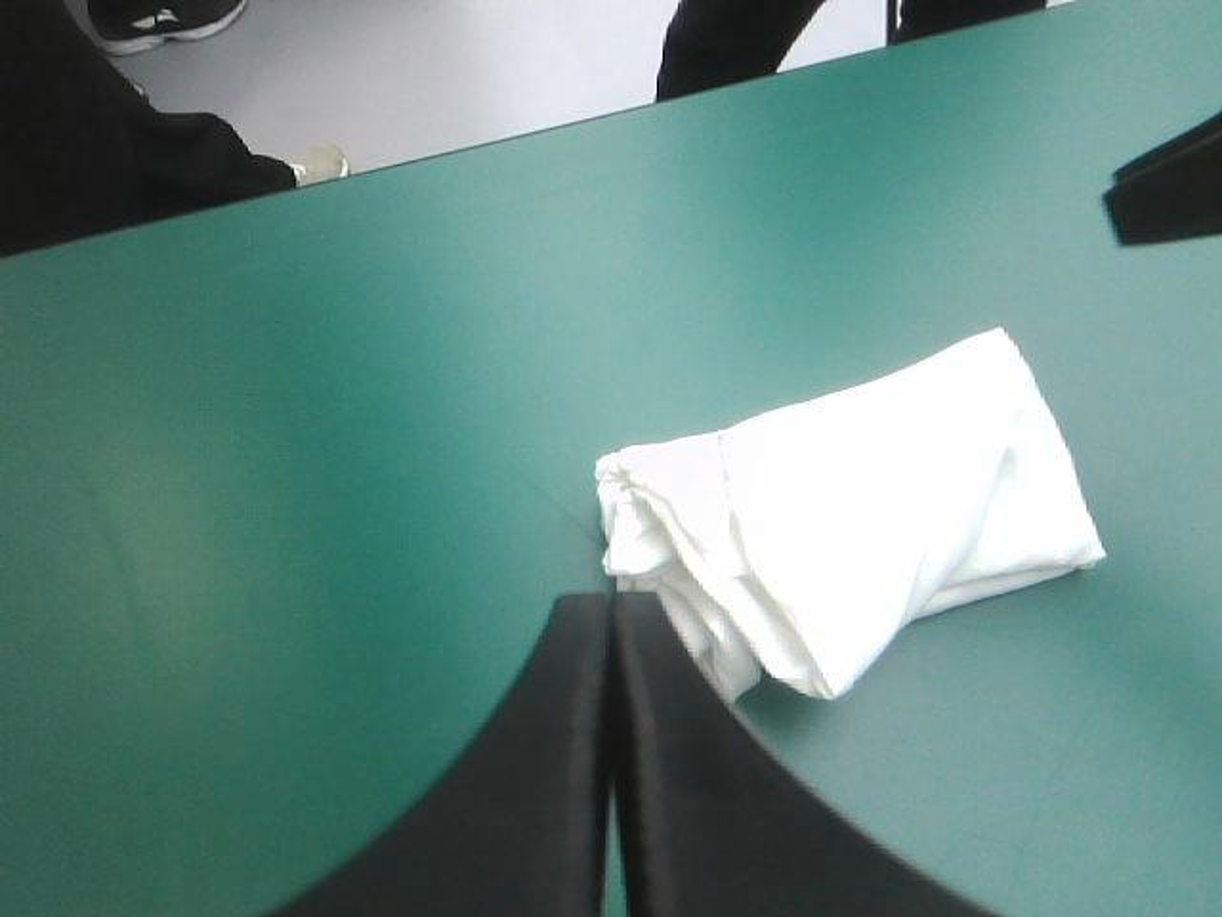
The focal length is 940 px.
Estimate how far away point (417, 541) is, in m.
0.486
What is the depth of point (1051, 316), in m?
0.531
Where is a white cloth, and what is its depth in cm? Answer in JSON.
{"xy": [795, 533], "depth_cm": 41.0}
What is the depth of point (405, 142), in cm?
164.6
